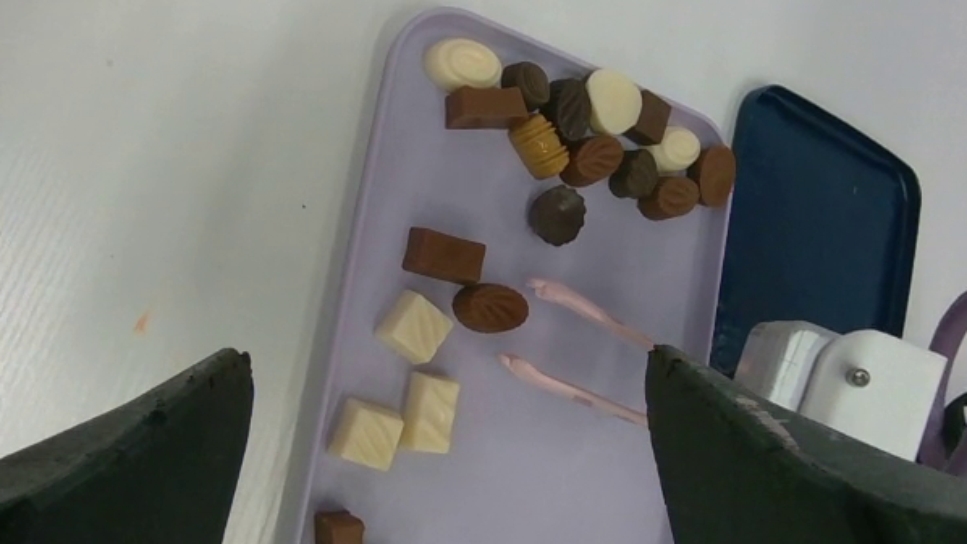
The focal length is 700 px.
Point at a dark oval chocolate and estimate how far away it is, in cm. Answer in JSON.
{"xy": [489, 305], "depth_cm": 32.9}
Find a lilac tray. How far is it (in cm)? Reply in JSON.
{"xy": [518, 522], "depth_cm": 35.0}
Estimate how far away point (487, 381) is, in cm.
34.3
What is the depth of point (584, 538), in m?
0.369
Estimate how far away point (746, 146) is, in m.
0.432
